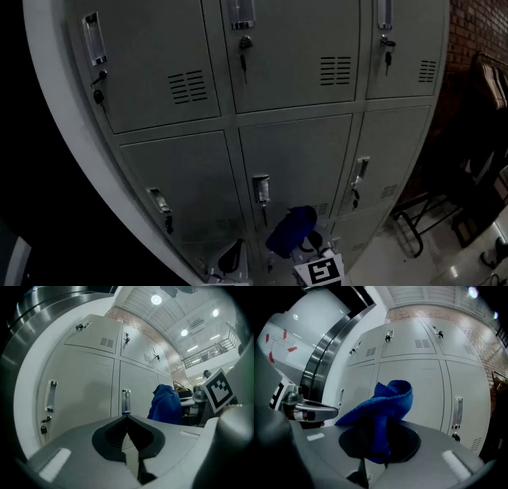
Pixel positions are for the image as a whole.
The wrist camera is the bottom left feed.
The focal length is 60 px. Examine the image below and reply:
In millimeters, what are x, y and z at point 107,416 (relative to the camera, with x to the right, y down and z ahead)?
(-71, 108, 198)

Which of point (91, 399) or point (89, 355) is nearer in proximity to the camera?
point (91, 399)

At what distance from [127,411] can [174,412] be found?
0.581 ft

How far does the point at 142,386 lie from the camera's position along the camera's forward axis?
311mm

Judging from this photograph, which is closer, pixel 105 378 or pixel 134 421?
pixel 134 421

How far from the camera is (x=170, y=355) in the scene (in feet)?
8.669

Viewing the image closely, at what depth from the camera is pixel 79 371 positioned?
0.184 m

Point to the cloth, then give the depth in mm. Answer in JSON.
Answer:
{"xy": [166, 404], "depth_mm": 116}

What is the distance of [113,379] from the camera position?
9.56 inches

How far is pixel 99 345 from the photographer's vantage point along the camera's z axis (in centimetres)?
24.7

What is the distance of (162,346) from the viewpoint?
7.868 ft

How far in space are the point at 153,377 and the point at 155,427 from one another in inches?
14.57

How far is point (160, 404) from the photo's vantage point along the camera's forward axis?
0.126m

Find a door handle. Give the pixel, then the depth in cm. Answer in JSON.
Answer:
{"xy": [126, 401], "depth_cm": 24.6}

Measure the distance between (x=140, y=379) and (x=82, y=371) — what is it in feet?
0.873

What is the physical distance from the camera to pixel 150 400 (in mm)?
319

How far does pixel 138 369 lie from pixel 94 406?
0.279 m

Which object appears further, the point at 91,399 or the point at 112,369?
the point at 112,369

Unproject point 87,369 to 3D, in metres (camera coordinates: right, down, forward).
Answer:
(-0.152, -0.069, 0.202)
